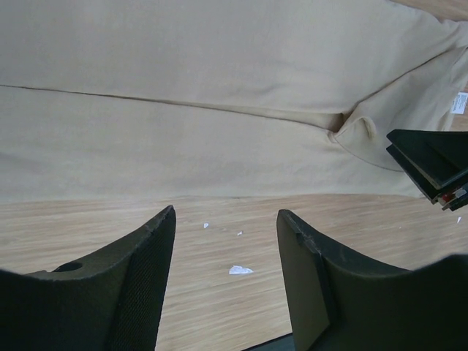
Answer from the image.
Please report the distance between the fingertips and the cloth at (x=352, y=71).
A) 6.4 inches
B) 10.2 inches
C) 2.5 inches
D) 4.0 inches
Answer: B
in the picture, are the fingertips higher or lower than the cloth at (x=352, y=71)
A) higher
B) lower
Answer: B
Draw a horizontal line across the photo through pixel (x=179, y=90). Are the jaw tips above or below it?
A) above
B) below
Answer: B
